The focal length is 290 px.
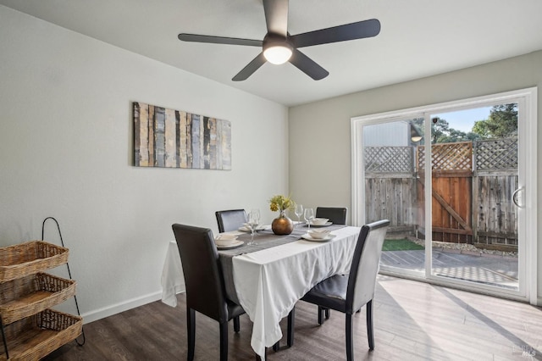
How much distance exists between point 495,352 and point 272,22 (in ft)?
9.11

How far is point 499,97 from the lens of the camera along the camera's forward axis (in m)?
3.11

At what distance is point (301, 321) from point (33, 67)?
120 inches

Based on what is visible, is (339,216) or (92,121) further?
(339,216)

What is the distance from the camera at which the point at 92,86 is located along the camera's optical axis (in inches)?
105

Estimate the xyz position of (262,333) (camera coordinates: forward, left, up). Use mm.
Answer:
(1631, 45, -855)

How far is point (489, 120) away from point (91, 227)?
428cm

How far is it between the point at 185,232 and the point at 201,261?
0.21 m

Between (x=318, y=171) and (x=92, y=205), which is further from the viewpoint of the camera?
(x=318, y=171)

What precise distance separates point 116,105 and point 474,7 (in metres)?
3.13

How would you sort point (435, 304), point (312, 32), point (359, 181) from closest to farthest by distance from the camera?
point (312, 32)
point (435, 304)
point (359, 181)

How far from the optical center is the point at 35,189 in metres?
2.32

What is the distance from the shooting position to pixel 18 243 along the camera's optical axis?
2229mm

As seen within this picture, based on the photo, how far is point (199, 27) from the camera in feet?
8.09

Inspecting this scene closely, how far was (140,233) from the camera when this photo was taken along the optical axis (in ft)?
9.78

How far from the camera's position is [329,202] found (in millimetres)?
4453

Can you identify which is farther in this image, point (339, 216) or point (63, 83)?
point (339, 216)

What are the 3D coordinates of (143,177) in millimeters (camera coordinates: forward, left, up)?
(3014, 1317, 31)

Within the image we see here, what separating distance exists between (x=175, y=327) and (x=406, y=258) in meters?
2.99

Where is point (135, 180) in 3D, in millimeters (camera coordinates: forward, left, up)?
(2953, 1368, 4)

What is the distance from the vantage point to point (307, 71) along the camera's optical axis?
2428 millimetres

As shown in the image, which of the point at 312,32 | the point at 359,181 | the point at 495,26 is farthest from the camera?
the point at 359,181

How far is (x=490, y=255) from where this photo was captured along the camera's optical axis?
10.9 ft
